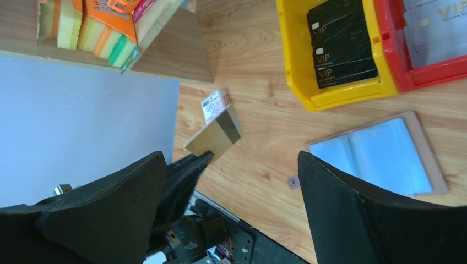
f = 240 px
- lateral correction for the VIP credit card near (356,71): Right.
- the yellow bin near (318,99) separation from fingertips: 23.9 cm.
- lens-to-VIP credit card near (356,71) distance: 33.6 cm.
